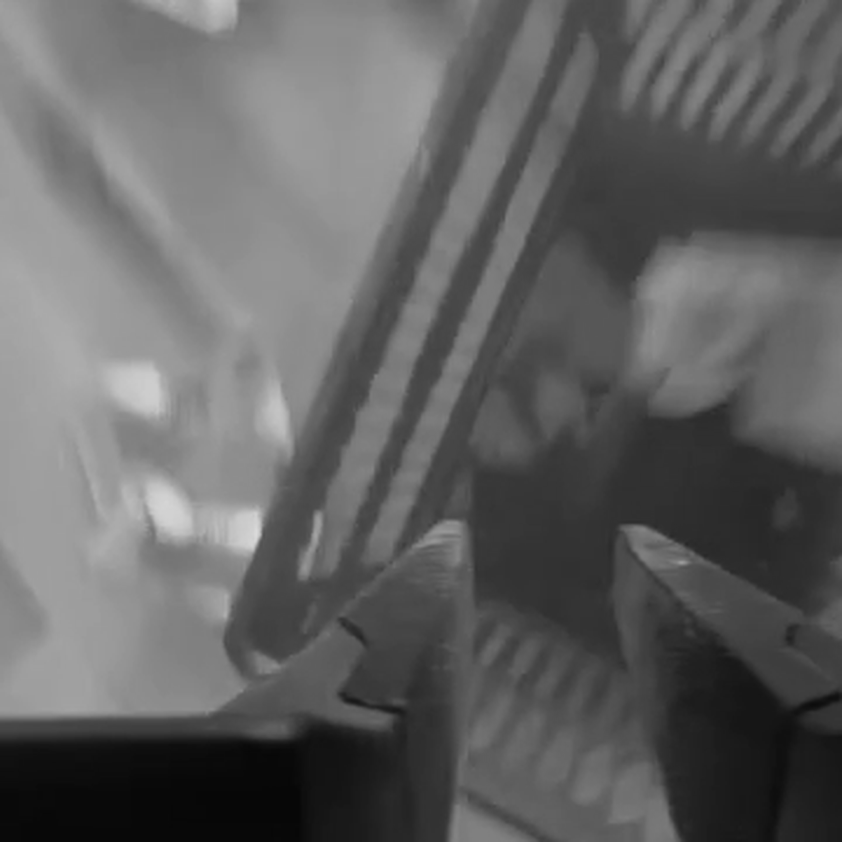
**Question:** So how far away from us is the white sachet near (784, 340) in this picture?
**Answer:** Around 16.6 centimetres

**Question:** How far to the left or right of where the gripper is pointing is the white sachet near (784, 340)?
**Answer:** 5.6 centimetres right

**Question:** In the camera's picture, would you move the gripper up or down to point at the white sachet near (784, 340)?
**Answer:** Up

